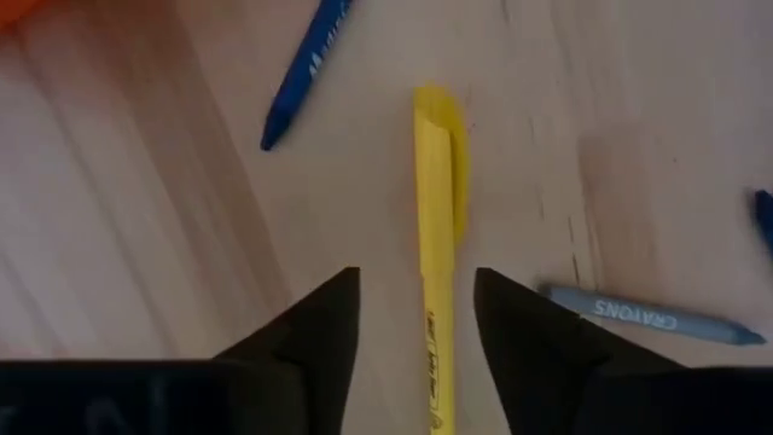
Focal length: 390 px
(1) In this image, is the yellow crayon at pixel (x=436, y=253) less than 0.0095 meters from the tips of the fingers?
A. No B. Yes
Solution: A. No
